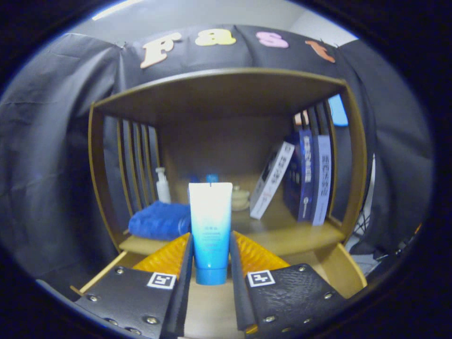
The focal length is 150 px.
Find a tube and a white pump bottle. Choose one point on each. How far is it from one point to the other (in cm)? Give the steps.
Tube: pixel (210, 230), depth ≈ 12.0 cm
White pump bottle: pixel (162, 185), depth ≈ 51.3 cm
Offset across the image ≈ 16.8 cm
Depth offset = 51.3 - 12.0 = 39.3 cm
Straight-line distance = √(offset across the image² + depth offset²) = √(16.8² + 39.3²) = 42.7 cm
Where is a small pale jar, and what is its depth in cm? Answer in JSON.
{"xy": [240, 197], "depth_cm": 47.5}
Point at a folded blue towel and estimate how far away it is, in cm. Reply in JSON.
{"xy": [158, 220], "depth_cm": 33.4}
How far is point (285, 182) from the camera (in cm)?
49.2
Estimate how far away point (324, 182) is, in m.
0.293
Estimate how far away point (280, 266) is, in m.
0.073
